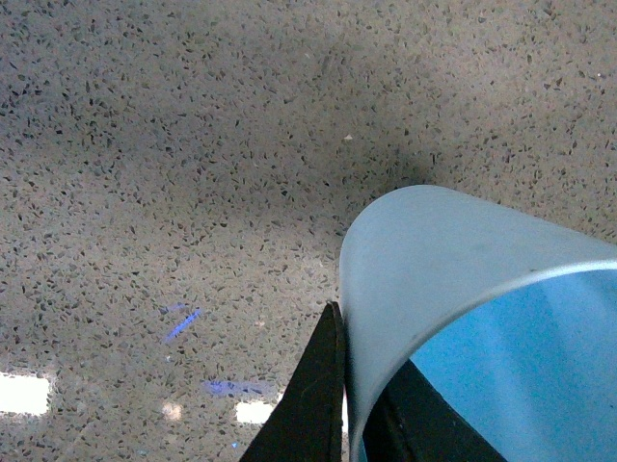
Operator: Estimate how far from the lens the point at (x=251, y=251) is. Don't use digits.
Robot: Sixteen centimetres.
Operator: Find the depth of the point at (x=122, y=169). Don't use digits.
Robot: Sixteen centimetres.
Operator: How far back from the lens is the point at (x=571, y=187)? Don't use digits.
Robot: Eighteen centimetres.
